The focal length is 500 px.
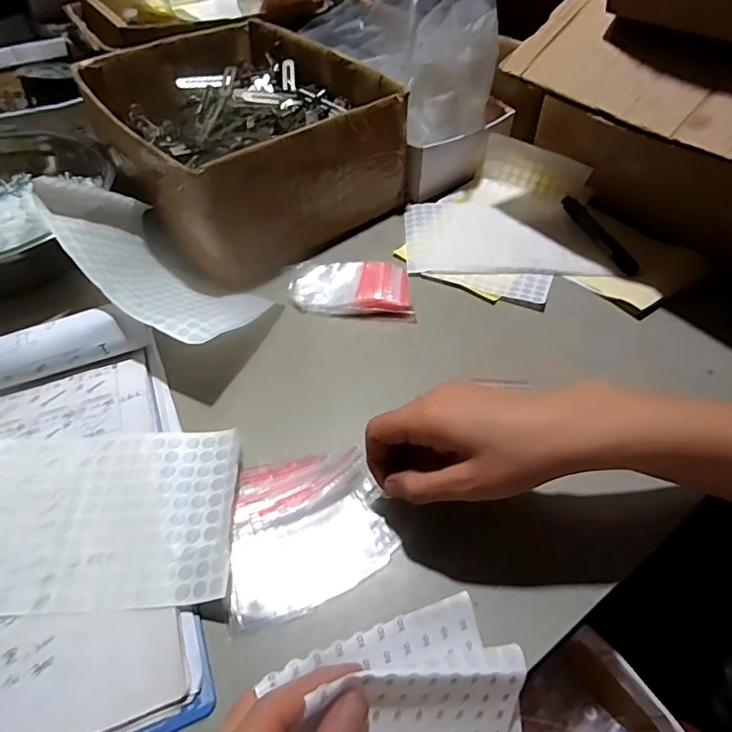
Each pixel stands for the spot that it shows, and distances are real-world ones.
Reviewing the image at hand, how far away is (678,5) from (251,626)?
0.584 metres

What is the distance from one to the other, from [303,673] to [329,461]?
0.151m

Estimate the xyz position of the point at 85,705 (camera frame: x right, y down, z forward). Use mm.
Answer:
(-153, 186, 276)

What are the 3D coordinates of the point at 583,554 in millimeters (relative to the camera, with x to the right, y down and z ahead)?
(152, 132, 352)

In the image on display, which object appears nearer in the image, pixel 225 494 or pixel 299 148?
pixel 225 494

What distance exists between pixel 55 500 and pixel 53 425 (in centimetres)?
6.9

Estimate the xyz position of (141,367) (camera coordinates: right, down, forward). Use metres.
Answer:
(-0.187, 0.001, 0.420)

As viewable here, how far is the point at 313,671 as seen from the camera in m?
0.247

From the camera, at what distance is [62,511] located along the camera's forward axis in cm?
34.0

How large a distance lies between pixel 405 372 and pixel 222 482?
17.6 cm

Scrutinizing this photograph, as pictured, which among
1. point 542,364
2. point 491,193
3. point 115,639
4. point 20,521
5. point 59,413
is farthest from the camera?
point 491,193

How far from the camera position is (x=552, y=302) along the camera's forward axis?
19.28 inches

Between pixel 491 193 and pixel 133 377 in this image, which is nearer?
pixel 133 377

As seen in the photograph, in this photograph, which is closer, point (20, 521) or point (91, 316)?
point (20, 521)

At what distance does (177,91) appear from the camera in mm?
634

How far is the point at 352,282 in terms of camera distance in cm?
48.1

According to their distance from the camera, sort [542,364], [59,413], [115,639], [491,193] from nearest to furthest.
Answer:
1. [115,639]
2. [59,413]
3. [542,364]
4. [491,193]

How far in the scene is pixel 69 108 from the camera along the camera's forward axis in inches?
24.85

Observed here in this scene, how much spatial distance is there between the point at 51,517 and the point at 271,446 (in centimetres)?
15.2

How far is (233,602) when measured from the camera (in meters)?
0.312

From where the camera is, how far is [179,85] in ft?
2.061

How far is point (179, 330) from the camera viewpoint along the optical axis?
39.9 cm

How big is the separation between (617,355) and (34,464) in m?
0.482
